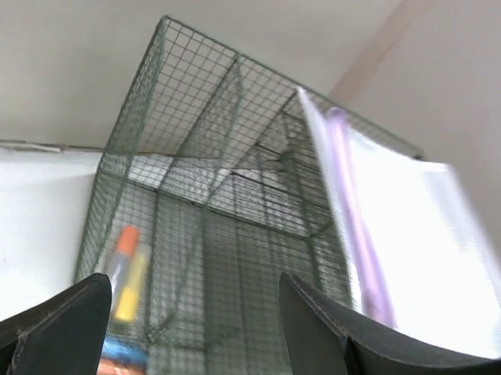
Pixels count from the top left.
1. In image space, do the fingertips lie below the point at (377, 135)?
Yes.
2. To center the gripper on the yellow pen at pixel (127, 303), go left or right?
Left.
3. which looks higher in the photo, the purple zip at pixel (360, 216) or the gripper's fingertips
The purple zip at pixel (360, 216).
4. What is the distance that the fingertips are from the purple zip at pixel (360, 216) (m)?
About 0.259 m.
